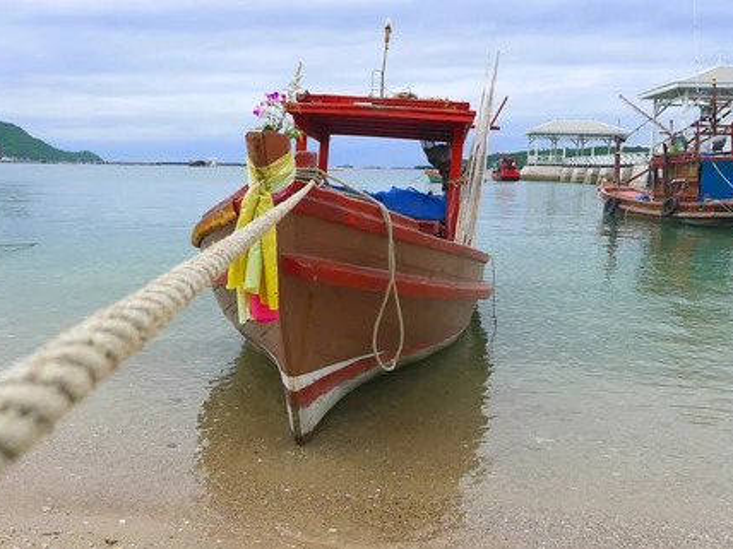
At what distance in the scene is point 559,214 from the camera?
118 ft

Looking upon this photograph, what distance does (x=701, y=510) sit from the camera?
4.88m

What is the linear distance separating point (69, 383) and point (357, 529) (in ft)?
11.6

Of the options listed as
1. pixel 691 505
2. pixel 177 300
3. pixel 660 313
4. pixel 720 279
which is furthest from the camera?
pixel 720 279

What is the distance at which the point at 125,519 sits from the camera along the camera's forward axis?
14.9 feet

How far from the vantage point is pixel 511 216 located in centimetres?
3450

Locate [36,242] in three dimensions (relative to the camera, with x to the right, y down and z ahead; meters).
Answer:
(-9.49, -0.94, 19.85)

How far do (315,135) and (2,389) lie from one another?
8.15m

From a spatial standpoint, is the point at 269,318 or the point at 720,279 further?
the point at 720,279

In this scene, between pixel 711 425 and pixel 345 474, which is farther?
pixel 711 425

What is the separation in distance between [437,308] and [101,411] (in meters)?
3.48

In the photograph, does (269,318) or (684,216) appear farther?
(684,216)

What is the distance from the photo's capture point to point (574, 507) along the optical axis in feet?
16.0

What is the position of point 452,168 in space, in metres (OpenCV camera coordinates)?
(1.07, -1.32, 8.42)

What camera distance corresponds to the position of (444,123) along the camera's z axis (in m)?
8.27

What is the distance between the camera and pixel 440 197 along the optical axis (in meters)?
9.00

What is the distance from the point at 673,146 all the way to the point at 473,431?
92.3ft

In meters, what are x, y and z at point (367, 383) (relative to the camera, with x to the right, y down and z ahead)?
(0.01, 1.14, 7.08)

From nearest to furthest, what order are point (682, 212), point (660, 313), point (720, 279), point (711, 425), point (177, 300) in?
point (177, 300)
point (711, 425)
point (660, 313)
point (720, 279)
point (682, 212)

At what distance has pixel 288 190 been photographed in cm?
498

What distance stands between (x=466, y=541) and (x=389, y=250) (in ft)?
7.81

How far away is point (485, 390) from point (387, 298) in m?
2.13

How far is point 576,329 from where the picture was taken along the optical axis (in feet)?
33.8
